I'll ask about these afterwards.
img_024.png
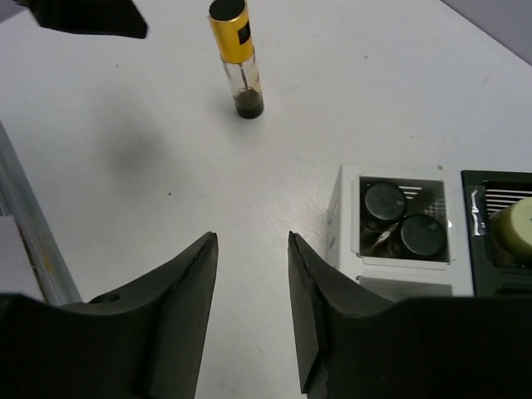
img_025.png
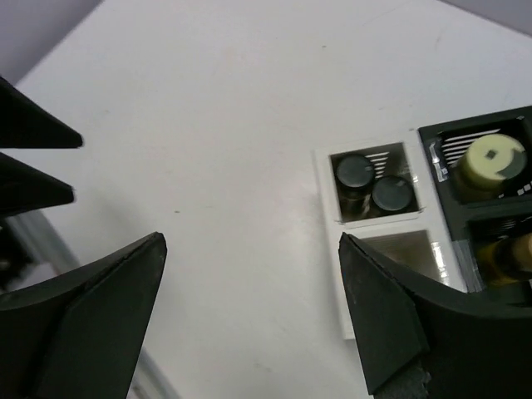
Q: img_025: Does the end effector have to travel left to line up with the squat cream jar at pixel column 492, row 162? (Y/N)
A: N
